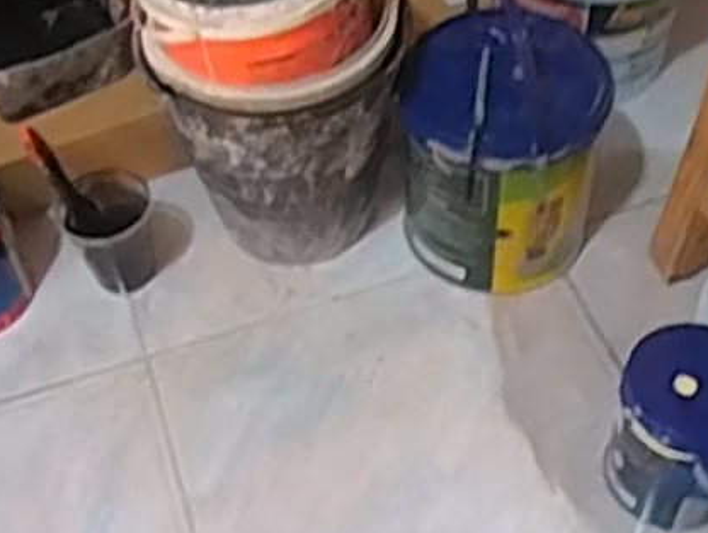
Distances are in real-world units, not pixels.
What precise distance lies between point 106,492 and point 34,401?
0.369ft

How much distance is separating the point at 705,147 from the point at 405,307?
1.002 feet

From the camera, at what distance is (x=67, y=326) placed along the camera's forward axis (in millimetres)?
1042

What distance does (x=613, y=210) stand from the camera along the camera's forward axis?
3.635 ft

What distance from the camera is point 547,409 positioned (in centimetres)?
97.5

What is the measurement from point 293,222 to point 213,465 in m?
0.223

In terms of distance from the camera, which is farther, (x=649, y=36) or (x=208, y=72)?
(x=649, y=36)

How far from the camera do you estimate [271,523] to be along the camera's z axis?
938 mm

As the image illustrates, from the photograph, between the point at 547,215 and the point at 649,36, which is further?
the point at 649,36

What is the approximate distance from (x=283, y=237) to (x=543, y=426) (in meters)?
0.285

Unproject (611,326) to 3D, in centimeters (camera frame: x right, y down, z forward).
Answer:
(23.0, 5.3, 101.9)

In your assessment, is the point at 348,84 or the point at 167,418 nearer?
the point at 348,84

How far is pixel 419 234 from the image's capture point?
3.526 ft

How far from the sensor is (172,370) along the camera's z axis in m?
1.026

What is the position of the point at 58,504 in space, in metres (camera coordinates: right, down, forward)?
(-0.245, 0.197, 0.956)

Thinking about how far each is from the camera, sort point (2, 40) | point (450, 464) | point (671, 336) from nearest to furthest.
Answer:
point (671, 336) < point (450, 464) < point (2, 40)

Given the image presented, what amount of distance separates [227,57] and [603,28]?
413 millimetres

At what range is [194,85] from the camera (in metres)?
0.880

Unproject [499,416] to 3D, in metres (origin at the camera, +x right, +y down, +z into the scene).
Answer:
(0.124, 0.128, 0.978)

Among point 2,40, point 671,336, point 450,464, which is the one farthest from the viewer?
point 2,40

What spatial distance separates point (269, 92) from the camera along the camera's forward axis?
0.882m

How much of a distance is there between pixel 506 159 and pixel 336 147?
0.458 feet

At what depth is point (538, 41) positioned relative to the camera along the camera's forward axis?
3.090 feet
